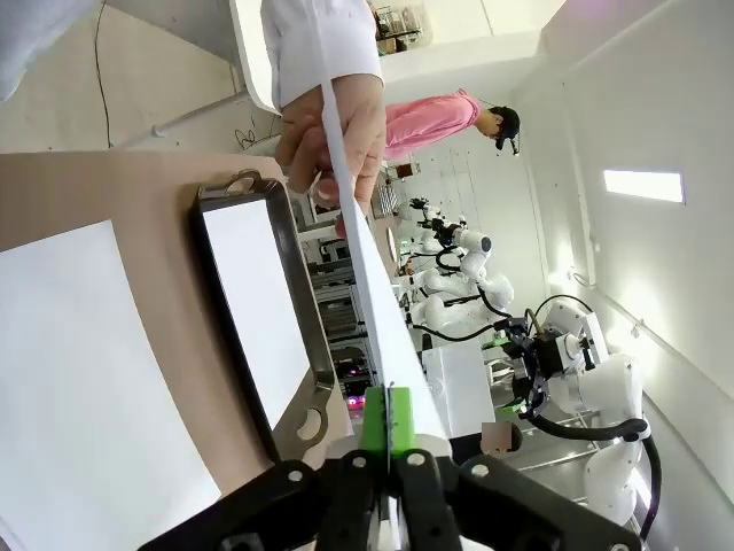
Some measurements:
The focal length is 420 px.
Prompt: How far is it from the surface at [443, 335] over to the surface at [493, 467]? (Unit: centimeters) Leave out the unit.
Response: 231.4

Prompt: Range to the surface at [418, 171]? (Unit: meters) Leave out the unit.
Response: 5.041

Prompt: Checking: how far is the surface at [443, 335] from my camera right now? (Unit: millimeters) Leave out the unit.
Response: 2353

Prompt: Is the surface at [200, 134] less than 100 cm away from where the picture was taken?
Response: no

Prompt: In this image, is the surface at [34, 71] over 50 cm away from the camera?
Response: yes

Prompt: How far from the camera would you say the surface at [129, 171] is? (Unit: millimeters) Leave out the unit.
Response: 344

